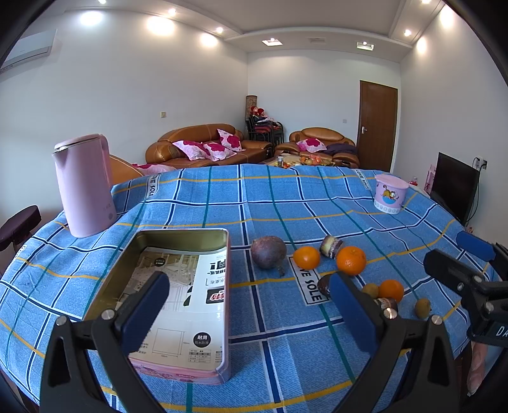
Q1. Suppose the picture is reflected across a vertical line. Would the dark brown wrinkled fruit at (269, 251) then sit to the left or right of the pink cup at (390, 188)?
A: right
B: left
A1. A: right

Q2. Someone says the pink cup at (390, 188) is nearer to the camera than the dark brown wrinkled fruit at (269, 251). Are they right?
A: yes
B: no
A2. B: no

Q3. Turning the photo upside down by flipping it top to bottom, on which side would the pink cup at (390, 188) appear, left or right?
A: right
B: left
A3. A: right

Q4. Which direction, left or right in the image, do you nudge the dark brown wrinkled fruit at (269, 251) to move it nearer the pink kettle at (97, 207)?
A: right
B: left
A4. B: left

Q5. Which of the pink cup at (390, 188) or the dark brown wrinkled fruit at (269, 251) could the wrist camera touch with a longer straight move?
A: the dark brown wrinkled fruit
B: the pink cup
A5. B: the pink cup

